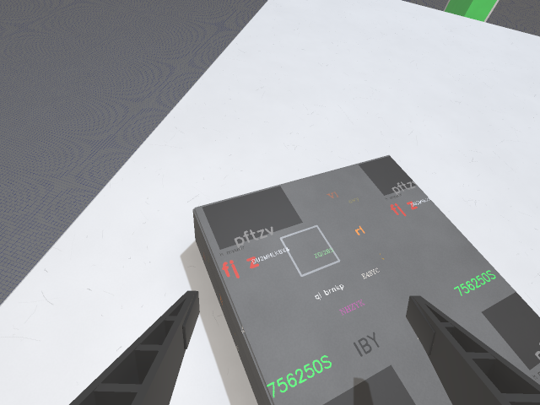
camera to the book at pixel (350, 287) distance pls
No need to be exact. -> 16 centimetres.
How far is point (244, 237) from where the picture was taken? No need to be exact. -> 17 centimetres.
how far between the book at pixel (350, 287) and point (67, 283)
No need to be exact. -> 15 centimetres.
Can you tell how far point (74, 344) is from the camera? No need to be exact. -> 16 centimetres.
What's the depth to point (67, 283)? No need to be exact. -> 18 centimetres.
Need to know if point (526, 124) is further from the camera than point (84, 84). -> No.
